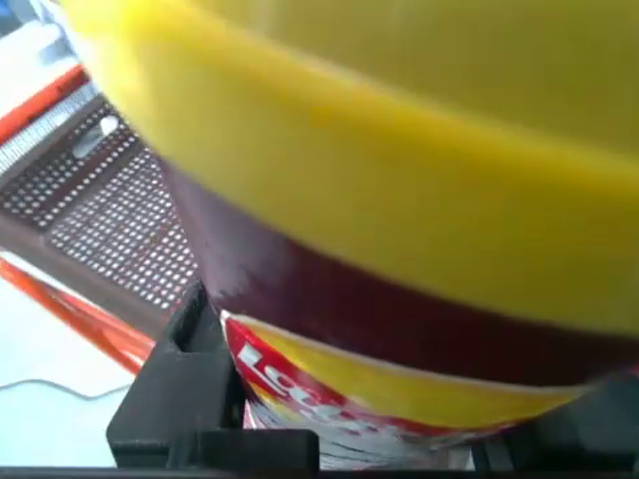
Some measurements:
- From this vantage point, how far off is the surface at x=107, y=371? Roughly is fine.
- 102 cm
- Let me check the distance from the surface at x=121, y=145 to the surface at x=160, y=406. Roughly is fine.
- 56 cm
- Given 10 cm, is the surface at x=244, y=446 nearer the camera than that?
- yes
